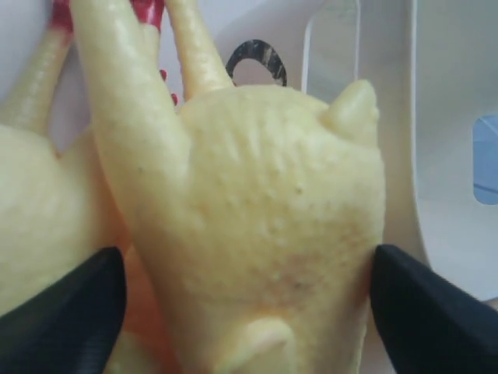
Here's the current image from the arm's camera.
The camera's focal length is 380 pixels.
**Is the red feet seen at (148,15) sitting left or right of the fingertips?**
left

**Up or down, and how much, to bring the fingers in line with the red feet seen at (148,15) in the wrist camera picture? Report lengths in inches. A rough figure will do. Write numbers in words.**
up three inches

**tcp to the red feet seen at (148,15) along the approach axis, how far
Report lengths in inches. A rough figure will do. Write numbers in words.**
three inches

